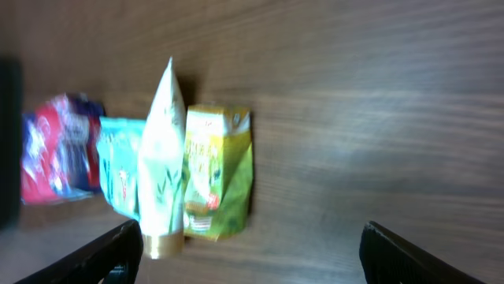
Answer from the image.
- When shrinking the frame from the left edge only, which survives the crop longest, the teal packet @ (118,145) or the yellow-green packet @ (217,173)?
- the yellow-green packet
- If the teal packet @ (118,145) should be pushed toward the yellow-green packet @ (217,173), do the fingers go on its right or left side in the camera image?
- left
